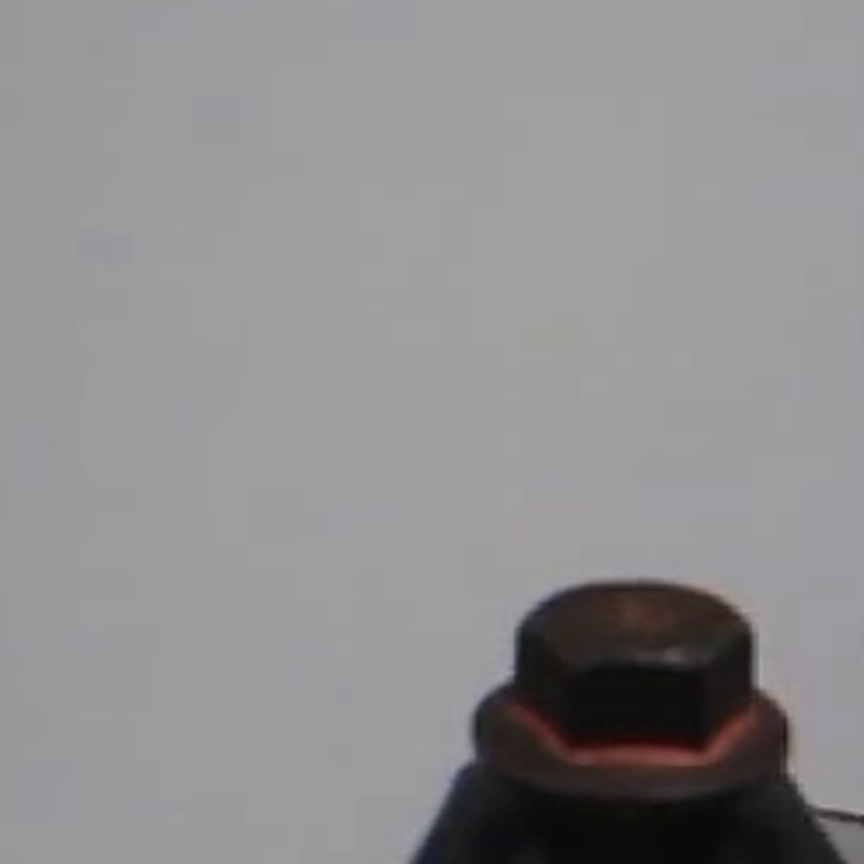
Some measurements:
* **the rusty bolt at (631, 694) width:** 1.5 cm
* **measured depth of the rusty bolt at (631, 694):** 10.5 cm
